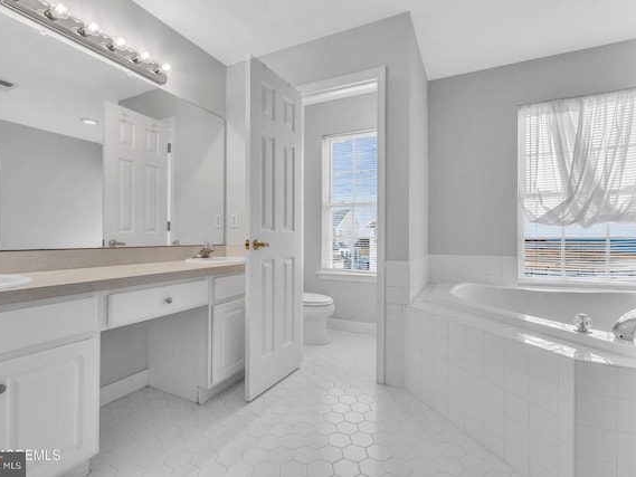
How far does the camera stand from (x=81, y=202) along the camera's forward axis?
1773 millimetres

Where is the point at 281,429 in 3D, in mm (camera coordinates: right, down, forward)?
(-190, 967, 1741)

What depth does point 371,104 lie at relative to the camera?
3.50 m

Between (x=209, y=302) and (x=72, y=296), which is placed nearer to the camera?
(x=72, y=296)

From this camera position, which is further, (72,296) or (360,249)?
(360,249)

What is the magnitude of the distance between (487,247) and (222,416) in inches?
98.2

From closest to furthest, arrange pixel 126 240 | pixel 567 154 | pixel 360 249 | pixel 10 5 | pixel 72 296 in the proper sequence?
1. pixel 72 296
2. pixel 10 5
3. pixel 126 240
4. pixel 567 154
5. pixel 360 249

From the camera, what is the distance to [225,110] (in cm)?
285

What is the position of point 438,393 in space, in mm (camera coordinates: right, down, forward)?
(675, 873, 1967)

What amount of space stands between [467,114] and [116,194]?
287 centimetres

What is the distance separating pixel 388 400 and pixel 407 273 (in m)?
0.79

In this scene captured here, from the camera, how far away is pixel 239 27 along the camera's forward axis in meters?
2.40

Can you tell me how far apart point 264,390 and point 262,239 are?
0.93 m

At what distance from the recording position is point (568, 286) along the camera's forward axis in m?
2.83

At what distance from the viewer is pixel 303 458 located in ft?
5.04

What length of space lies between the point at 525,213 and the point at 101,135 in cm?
312

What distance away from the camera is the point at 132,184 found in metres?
2.06

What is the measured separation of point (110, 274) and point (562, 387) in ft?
6.34

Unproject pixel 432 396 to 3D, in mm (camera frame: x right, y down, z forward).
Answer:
(654, 910, 2018)

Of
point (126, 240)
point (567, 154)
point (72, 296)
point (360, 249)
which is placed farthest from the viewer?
point (360, 249)

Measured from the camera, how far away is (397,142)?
7.54 ft

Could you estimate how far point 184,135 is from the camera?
2.45 m

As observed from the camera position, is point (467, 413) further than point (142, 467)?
Yes
